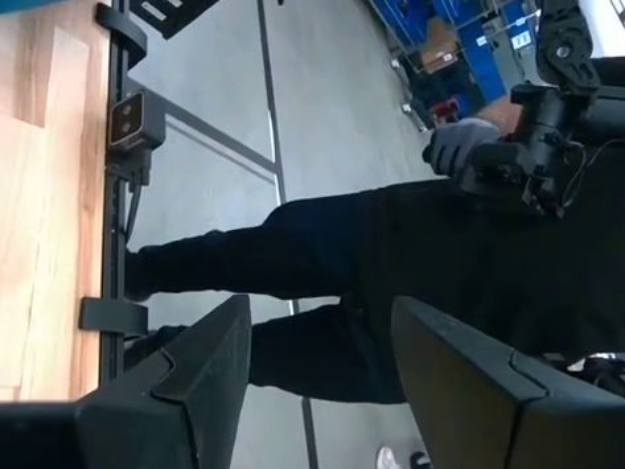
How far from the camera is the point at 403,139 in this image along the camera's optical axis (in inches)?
173.08

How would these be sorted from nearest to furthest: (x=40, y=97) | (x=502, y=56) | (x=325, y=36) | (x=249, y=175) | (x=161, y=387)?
(x=161, y=387)
(x=40, y=97)
(x=249, y=175)
(x=325, y=36)
(x=502, y=56)

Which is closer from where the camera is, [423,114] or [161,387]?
[161,387]

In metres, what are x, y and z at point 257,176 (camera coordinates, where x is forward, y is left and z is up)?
(2.125, 0.278, 0.289)

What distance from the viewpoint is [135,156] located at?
0.373 metres

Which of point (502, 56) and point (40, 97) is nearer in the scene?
point (40, 97)

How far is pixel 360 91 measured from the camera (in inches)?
152.60

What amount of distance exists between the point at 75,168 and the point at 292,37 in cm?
299.3

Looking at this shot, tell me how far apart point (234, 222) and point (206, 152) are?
1.082 feet

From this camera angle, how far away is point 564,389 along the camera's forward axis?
0.063 metres

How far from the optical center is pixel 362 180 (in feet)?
10.736

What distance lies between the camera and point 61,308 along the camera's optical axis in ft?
0.997

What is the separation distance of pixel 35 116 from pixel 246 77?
2151 millimetres

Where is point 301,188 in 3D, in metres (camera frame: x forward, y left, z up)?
(2.451, 0.063, 0.263)

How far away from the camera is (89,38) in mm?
406

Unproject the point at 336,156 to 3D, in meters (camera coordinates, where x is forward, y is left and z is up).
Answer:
(3.006, -0.162, 0.542)

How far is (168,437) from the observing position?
49 mm

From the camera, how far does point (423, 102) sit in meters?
4.885

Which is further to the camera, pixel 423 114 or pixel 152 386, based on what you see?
pixel 423 114

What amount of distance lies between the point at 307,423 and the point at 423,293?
151.5 centimetres

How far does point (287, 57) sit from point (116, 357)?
9.285 ft

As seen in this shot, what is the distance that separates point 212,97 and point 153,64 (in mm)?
335

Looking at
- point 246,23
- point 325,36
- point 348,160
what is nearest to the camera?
point 246,23
